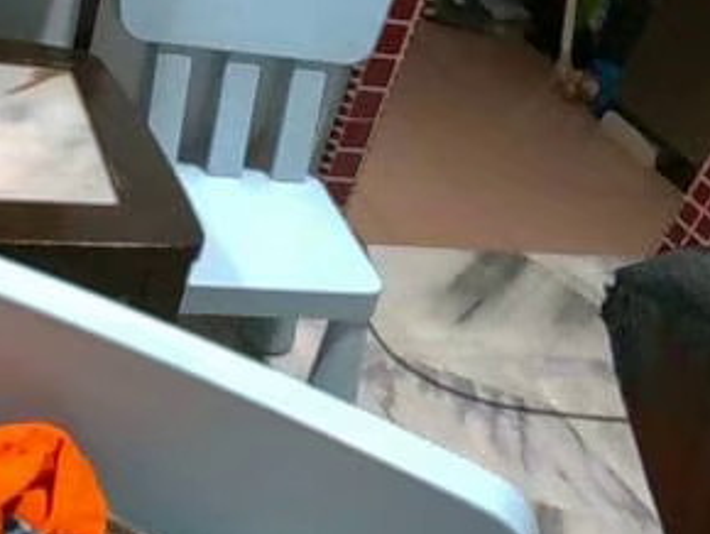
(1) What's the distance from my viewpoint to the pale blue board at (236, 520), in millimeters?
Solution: 447
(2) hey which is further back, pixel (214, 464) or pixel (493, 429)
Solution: pixel (493, 429)
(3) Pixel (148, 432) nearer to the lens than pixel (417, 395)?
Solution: yep
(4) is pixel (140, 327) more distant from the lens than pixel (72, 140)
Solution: nope
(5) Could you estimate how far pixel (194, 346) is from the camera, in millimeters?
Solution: 438
